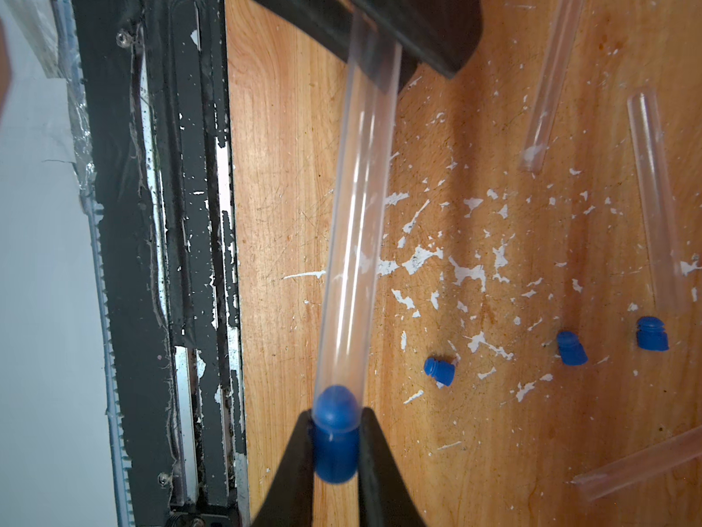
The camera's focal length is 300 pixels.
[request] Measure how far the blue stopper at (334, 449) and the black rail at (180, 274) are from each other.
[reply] 22.3cm.
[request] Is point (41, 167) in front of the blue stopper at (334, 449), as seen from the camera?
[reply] Nope.
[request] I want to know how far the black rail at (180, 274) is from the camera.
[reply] 24.6cm.
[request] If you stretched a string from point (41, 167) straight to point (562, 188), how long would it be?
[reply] 41.7cm.
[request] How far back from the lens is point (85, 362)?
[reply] 26.0cm.
